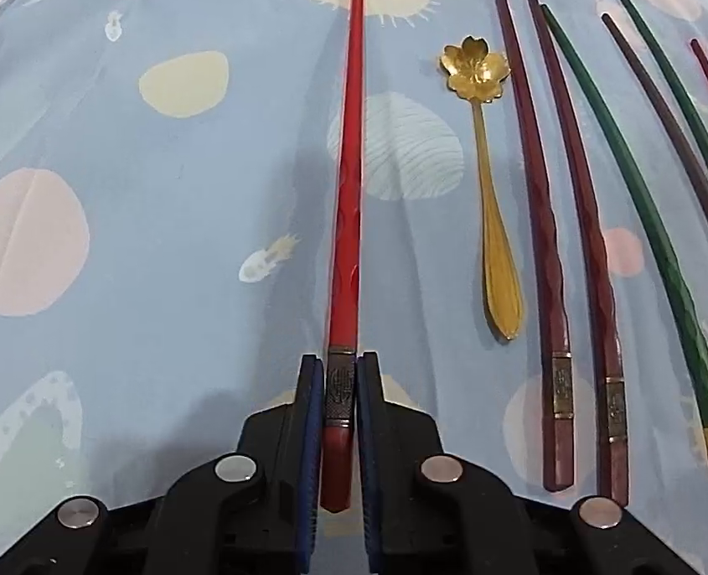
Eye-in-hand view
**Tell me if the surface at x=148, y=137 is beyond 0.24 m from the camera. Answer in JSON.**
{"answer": false}

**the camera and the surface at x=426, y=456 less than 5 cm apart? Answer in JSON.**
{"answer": false}

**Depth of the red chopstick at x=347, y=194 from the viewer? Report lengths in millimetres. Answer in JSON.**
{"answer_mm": 153}

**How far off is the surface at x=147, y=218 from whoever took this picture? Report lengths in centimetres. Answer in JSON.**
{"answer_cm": 15.1}

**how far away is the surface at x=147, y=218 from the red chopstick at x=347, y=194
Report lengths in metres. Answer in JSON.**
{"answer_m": 0.063}

